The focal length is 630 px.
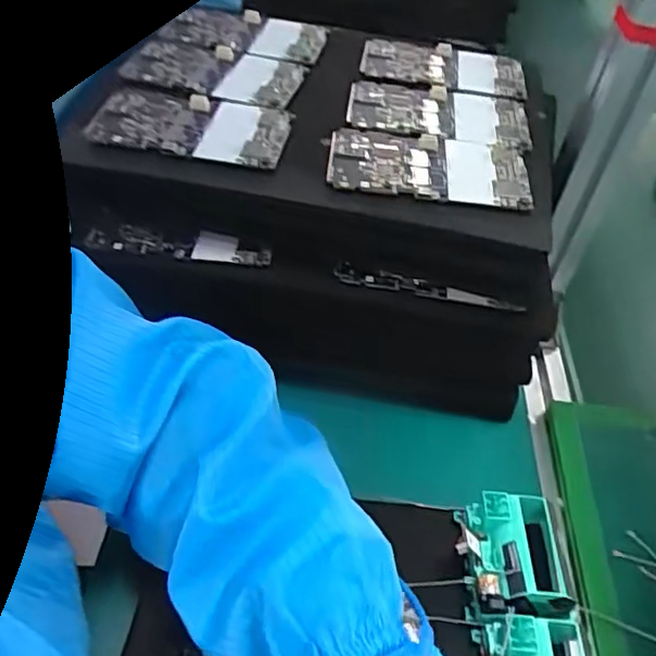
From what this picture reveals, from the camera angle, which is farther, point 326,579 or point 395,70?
point 395,70

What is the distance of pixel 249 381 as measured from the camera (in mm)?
338

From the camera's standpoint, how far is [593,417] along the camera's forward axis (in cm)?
49.6

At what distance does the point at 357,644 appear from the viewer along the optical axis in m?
0.275

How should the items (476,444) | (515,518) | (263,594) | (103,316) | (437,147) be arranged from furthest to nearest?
(476,444) → (437,147) → (515,518) → (103,316) → (263,594)

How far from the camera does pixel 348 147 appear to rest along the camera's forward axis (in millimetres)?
414

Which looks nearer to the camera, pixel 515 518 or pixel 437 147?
pixel 515 518

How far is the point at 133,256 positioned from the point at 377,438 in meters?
0.240

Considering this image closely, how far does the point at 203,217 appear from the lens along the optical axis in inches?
16.54

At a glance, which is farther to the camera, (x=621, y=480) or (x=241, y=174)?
(x=621, y=480)

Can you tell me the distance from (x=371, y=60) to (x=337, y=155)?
12.5 cm

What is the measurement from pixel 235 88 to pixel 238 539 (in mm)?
309

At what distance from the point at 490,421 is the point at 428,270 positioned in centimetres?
15.4

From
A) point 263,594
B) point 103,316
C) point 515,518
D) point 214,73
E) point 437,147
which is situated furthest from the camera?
point 214,73

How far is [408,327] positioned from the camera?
42.8 cm

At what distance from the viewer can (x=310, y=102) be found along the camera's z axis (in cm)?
43.5

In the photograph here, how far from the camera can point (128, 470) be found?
0.312 metres

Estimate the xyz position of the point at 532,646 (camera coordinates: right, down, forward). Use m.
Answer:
(0.107, 0.166, 0.332)

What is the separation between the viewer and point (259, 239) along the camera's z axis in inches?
16.69

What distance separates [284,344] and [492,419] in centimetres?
17.3

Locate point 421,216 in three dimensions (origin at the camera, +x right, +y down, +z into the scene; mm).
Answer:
(57, -68, 387)

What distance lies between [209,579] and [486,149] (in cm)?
31.6

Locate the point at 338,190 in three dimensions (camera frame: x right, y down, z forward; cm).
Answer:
(0.6, -8.4, 39.0)
